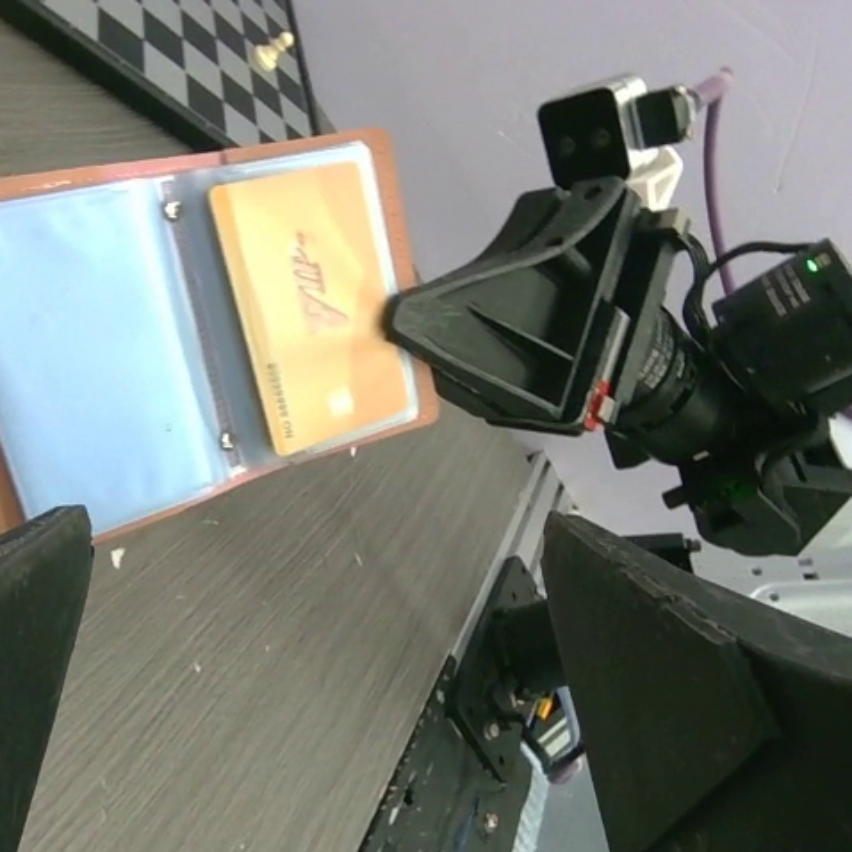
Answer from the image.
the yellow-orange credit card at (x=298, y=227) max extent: 0.085 metres
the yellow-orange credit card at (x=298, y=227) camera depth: 0.240 metres
